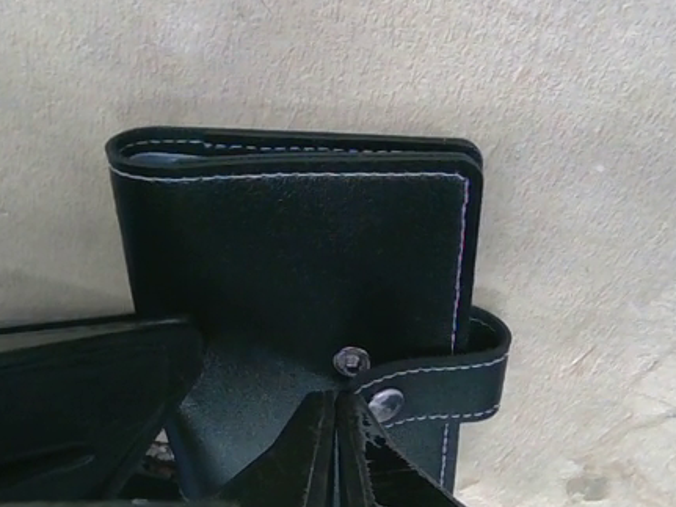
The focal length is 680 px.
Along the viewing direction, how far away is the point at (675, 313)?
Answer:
0.161 m
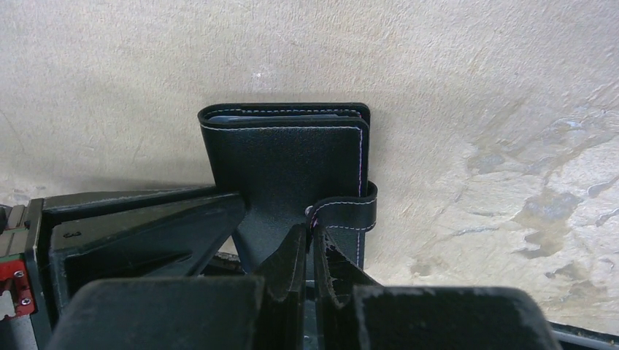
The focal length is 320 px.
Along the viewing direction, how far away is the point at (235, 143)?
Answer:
0.145 m
